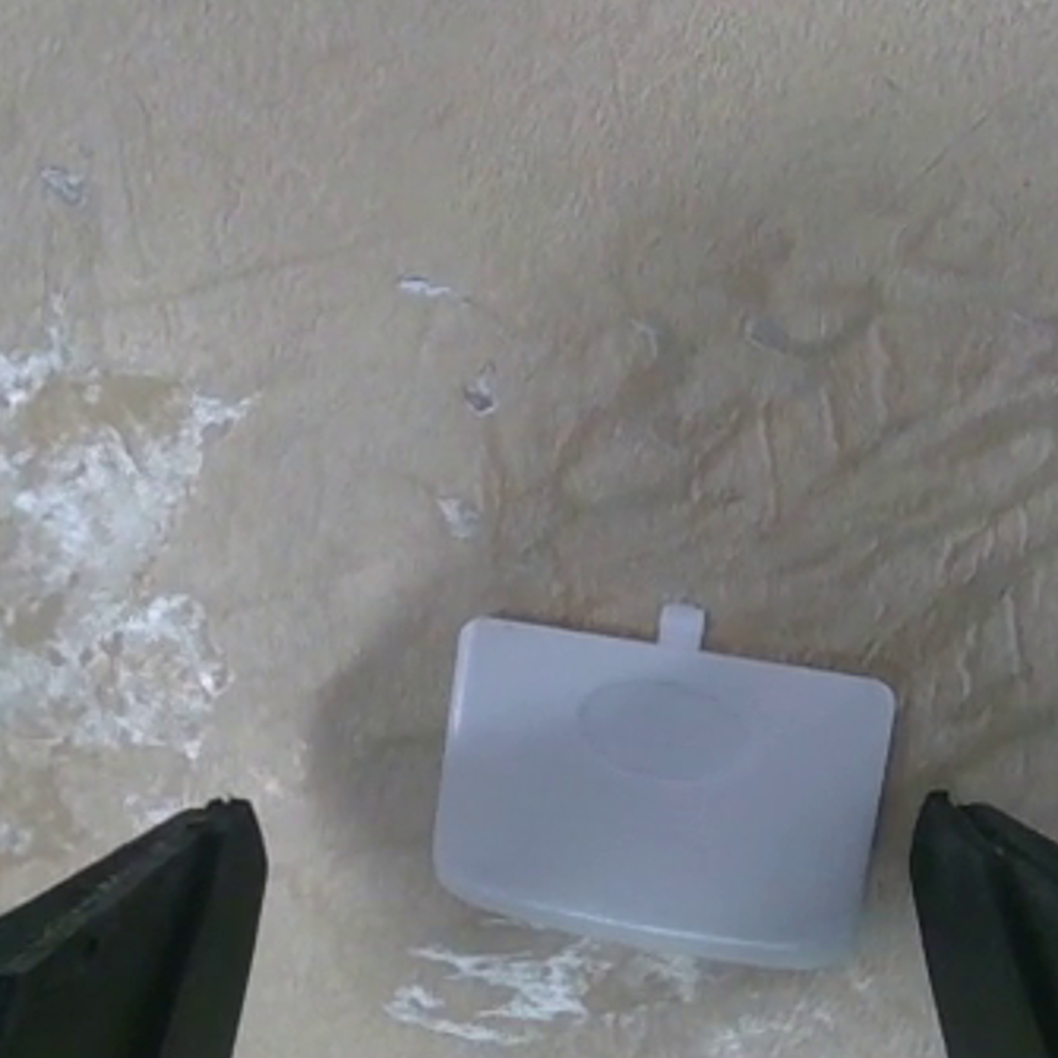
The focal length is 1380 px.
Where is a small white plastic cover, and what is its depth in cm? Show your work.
Position in the image: (661, 769)
Endpoints: (448, 742), (875, 813)
Apparent span = sqrt((875 - 448)**2 + (813 - 742)**2) = 433 px
Actual span ~ 4.8 cm
Distance from the camera = focal length * actual span / apparent span = 1380 * 4.8 / 433 = 15.3 cm
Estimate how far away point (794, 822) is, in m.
0.149
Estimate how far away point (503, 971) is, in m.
0.167
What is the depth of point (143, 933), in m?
0.112
